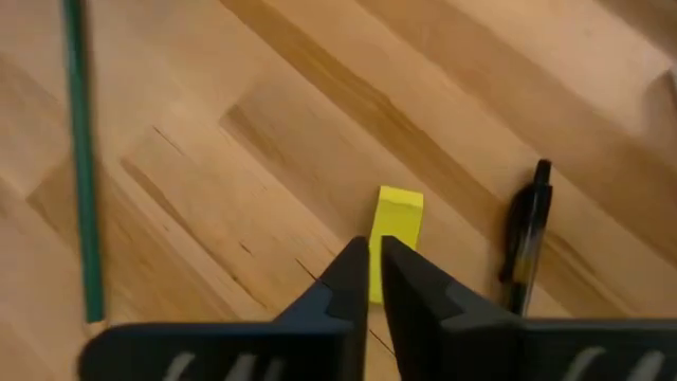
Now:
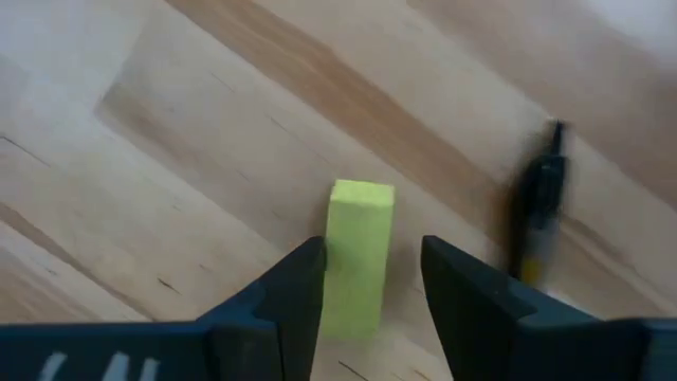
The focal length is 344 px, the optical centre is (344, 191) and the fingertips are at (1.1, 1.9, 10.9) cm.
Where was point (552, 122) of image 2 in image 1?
[541, 160]
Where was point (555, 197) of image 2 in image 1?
[541, 214]
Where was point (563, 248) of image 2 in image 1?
[547, 258]
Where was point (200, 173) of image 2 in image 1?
[285, 170]
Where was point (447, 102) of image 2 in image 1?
[466, 140]
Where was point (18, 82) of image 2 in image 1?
[172, 93]
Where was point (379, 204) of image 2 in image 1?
[412, 202]
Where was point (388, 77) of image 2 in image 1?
[426, 120]
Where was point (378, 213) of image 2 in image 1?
[411, 208]
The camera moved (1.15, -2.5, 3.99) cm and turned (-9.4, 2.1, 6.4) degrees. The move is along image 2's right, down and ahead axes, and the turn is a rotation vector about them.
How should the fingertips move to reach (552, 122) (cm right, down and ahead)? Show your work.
In image 1: (541, 160)
Lens distortion: small
Corrected for the turn = (541, 160) rotated by (9.4, -2.1, -6.4) degrees = (523, 81)
Parallax in y = 81 - 122 = -41 px
Pixels from centre = 81 - 191 = -110 px
Depth = (focal length * move down - pixels from centre * move ahead) / parallax = (344 * (-2.5) - (-110) * 3.99) / (-41) = (-860 - (-438.9)) / (-41) = -421.1 / (-41) = 10.3 cm
Right of the camera = (x - centre x) * depth / focal length = (552 - 344) * 10.3 / 344 = 6.2 cm
Down from the camera = (y - centre y) * depth / focal length = (122 - 191) * 10.3 / 344 = -2.1 cm
From the fingertips = (right, down, depth) - fingertips = (6.2, -2.1, 10.3) - (1.1, 1.9, 10.9) = (5.1, -4.0, -0.6) cm
Between the fingers? no
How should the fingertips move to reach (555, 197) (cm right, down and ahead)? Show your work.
In image 1: (541, 214)
Lens distortion: small
Corrected for the turn = (541, 214) rotated by (9.4, -2.1, -6.4) degrees = (524, 136)
Parallax in y = 136 - 197 = -61 px
Pixels from centre = 136 - 191 = -55 px
Depth = (focal length * move down - pixels from centre * move ahead) / parallax = (344 * (-2.5) - (-55) * 3.99) / (-61) = (-860 - (-219.45)) / (-61) = -640.55 / (-61) = 10.5 cm
Right of the camera = (x - centre x) * depth / focal length = (555 - 344) * 10.5 / 344 = 6.4 cm
Down from the camera = (y - centre y) * depth / focal length = (197 - 191) * 10.5 / 344 = 0.2 cm
From the fingertips = (right, down, depth) - fingertips = (6.4, 0.2, 10.5) - (1.1, 1.9, 10.9) = (5.3, -1.7, -0.4) cm
Between the fingers? no
